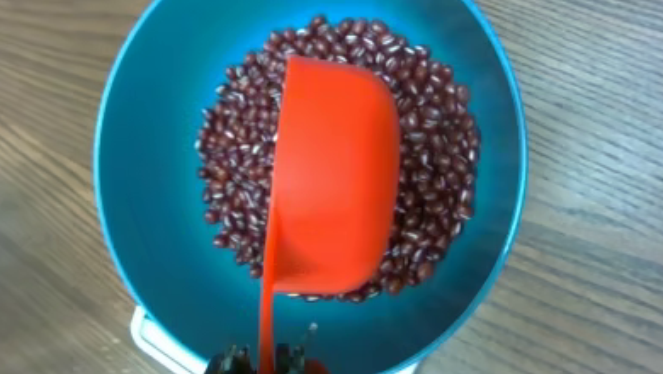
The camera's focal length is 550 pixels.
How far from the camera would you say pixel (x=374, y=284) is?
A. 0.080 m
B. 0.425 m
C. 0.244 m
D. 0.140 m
C
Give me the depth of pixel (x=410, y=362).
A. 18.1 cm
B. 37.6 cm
A
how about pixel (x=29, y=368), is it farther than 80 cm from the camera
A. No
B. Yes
A
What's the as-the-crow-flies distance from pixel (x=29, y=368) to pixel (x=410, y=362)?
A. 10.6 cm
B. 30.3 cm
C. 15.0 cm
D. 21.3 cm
B
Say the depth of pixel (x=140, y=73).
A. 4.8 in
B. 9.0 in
B
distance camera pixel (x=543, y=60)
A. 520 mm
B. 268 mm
B
